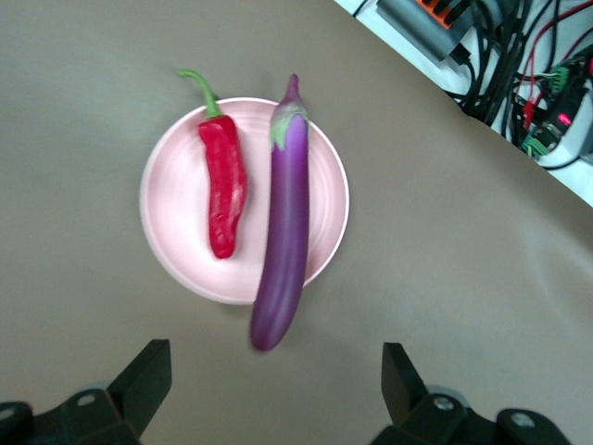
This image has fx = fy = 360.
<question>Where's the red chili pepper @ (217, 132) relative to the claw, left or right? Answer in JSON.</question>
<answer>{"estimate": "left"}</answer>
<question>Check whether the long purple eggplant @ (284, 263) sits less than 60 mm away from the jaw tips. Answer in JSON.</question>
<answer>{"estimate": false}</answer>
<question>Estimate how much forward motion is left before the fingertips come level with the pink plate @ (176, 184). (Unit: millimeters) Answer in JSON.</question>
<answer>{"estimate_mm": 199}</answer>
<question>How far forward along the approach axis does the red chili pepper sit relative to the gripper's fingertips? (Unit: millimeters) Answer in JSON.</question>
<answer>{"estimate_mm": 169}</answer>
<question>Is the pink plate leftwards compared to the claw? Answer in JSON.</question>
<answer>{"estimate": true}</answer>
